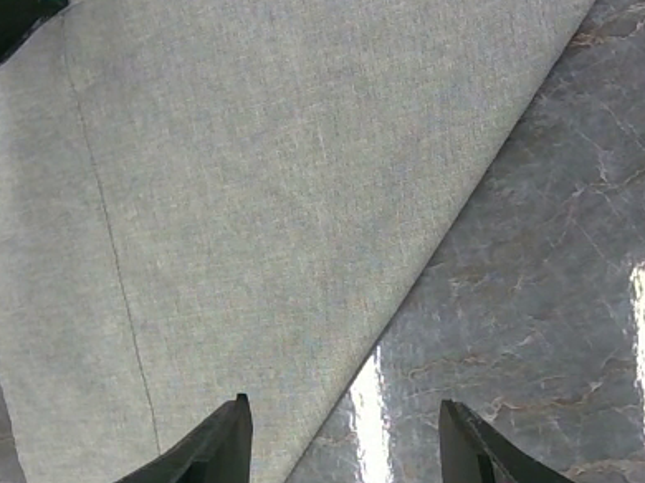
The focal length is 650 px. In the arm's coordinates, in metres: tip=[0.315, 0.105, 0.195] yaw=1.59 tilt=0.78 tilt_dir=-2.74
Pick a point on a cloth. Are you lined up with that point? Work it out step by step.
Cloth: at (210, 177)
Going straight down, the gripper lands at: (476, 311)
Offset right in the picture: about -0.145 m
Offset up in the picture: about 0.068 m
Picture right, in the arm's axes = (cos(yaw), sin(yaw)) = (cos(1.59), sin(1.59)) = (-0.019, 1.000)
Picture up, in the arm's axes = (-sin(yaw), cos(yaw)) = (-1.000, -0.019)
Move = offset right * picture right + offset up * picture up = -0.145 * (-0.019, 1.000) + 0.068 * (-1.000, -0.019) = (-0.065, -0.146) m
New position = tip + move = (0.315, 0.105) + (-0.065, -0.146) = (0.250, -0.041) m
Length of the move = sqrt((-0.065)^2 + (-0.146)^2) = 0.160 m
Lined up (within 0.02 m)? 0.160 >= 0.02, so no
